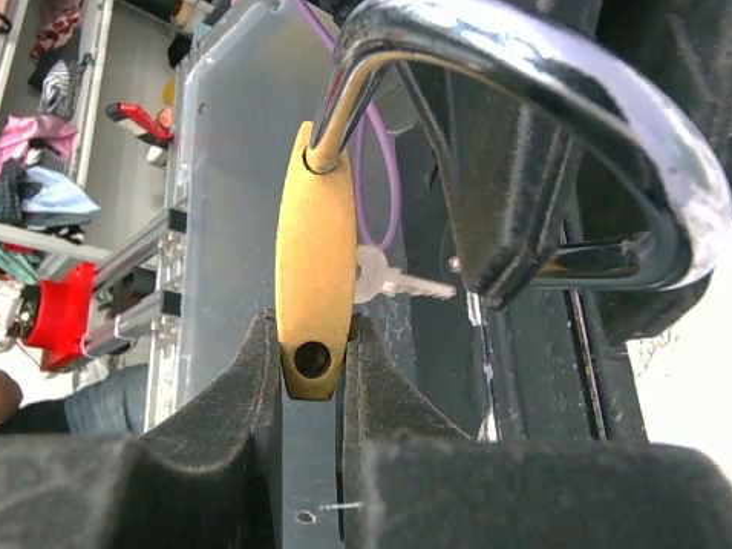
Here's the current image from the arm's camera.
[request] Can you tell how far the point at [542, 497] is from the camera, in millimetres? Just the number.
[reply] 32
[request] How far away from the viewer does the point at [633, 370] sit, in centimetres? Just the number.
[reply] 33.5
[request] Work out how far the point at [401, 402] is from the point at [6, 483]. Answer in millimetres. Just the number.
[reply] 63
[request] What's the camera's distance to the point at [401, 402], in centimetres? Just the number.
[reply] 9.0
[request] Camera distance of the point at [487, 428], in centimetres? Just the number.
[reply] 39.2
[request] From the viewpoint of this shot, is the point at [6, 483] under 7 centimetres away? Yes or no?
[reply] Yes
